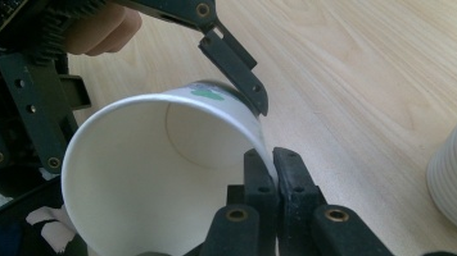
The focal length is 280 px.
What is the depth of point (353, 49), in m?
0.237
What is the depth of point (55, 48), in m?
0.114
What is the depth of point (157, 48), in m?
0.293
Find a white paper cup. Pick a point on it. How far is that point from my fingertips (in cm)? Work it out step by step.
Where the fingertips would meet: pixel (266, 174), depth ~ 11.2 cm
White paper cup: pixel (153, 161), depth ~ 14.2 cm
Ahead = object depth - fingertip depth = 14.2 - 11.2 = 3.0 cm
Right of the fingertips ~ -5.5 cm
Down from the fingertips ~ -0.4 cm
Distance = sqrt(ahead**2 + right**2 + down**2) = sqrt(3.0**2 + (-5.5)**2 + (-0.4)**2) = 6.3 cm
